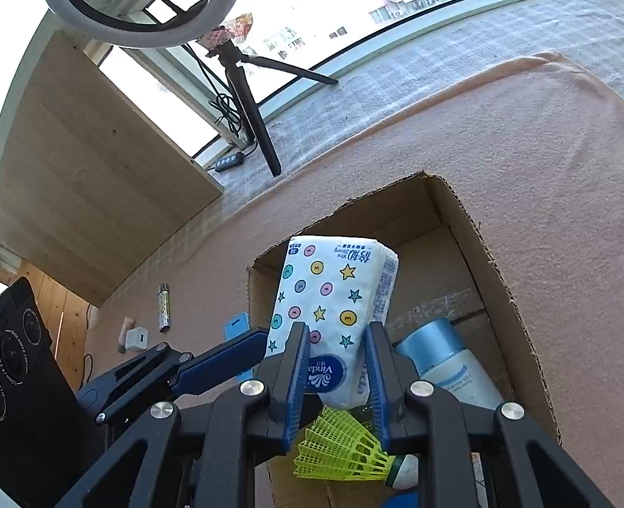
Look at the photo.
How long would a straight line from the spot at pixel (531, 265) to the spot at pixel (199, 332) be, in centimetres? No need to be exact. approx 37 cm
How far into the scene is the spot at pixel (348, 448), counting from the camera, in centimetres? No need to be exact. Maybe 16 cm.
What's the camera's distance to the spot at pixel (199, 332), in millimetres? Its depth is about 361 mm.
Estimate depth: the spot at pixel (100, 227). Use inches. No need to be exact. Roughly 19 in from the viewpoint.
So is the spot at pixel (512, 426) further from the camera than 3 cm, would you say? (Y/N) Y
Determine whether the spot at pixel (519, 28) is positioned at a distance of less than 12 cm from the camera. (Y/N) N
